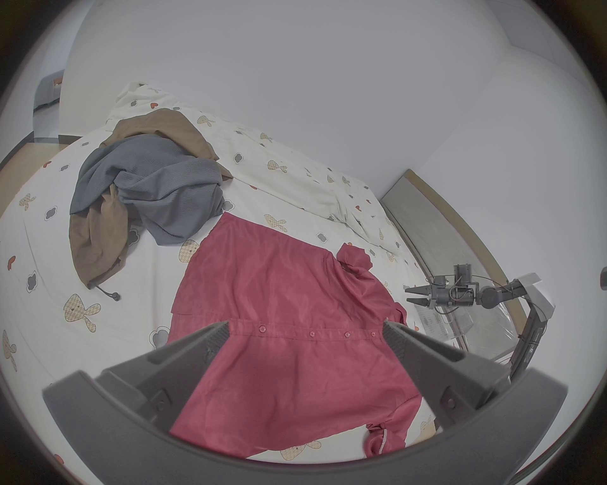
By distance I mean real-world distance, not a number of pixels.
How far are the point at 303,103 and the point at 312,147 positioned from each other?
280mm

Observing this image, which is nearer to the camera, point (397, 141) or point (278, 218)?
point (278, 218)

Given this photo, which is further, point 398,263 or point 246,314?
point 398,263

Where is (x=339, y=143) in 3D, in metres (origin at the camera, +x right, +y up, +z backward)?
(0.239, 0.665, -0.965)

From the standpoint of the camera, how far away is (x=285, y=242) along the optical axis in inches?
16.84

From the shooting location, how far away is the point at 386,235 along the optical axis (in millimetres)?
767

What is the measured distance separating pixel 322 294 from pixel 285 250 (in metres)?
0.144

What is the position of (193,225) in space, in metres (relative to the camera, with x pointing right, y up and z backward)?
(-0.223, 0.037, -0.294)

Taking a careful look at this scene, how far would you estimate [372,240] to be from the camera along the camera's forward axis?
0.739 meters

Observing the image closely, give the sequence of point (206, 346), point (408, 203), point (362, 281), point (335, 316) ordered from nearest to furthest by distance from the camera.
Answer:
point (206, 346), point (335, 316), point (362, 281), point (408, 203)

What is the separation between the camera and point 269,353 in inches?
9.88

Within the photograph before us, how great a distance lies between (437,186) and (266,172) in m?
1.358

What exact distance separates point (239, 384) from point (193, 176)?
37.3 cm

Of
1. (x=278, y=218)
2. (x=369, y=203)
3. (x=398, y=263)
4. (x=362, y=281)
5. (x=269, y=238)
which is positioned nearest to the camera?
(x=269, y=238)

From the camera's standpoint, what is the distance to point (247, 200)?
49.6 centimetres

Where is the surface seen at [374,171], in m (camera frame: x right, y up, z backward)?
(0.561, 0.577, -1.176)

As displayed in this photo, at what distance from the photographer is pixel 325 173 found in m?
0.880

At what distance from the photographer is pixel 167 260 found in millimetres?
258

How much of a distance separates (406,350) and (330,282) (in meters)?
0.370

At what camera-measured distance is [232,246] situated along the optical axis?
353 mm

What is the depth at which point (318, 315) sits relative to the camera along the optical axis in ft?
1.147

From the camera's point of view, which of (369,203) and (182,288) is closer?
(182,288)

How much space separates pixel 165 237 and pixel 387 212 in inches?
59.40
